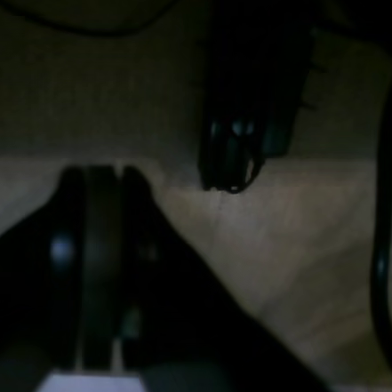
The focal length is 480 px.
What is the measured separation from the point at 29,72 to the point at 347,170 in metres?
0.21

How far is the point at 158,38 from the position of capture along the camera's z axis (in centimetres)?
26.8

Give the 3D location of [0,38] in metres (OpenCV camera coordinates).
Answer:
(-0.106, -0.087, 0.254)

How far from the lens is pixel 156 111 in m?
0.29

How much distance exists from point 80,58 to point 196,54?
2.50 inches

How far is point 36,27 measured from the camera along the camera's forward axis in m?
0.25

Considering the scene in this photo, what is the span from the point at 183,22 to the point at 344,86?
100 millimetres

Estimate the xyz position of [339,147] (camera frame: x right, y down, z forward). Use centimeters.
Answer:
(8.5, -2.9, 32.4)

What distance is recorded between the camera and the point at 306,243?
1.208 ft

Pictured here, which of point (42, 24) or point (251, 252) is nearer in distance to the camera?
point (42, 24)

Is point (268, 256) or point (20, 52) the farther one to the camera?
point (268, 256)

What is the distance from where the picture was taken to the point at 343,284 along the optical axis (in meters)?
0.39

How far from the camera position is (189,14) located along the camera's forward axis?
262 millimetres

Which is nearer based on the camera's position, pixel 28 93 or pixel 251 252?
pixel 28 93

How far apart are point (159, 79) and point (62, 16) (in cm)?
6.3

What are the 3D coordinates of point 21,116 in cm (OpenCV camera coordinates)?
(-10.5, -4.8, 28.1)

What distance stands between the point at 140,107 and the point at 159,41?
0.04 m

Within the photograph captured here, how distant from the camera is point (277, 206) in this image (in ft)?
1.13

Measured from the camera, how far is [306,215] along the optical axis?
35.3cm

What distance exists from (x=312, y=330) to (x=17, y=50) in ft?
1.03

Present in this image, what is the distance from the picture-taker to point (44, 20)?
0.25 metres
